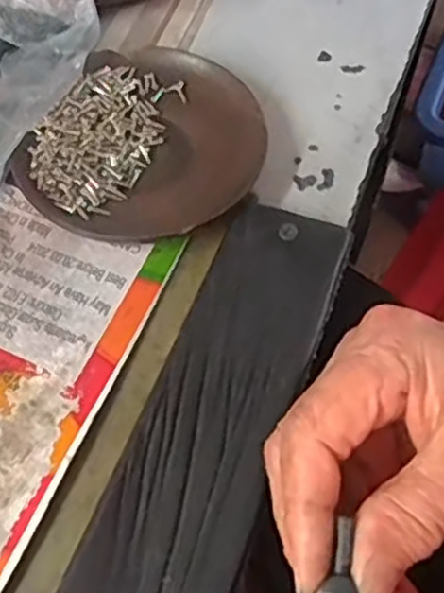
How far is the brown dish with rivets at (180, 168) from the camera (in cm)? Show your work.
Endpoints: (11, 158), (265, 158)
Real size ~ 11.9 cm
Size in pixels = 265 - 11 = 254 px
Focal length ~ 730 px
Distance from the camera = focal length * real size / size in pixels = 730 * 11.9 / 254 = 34.2 cm
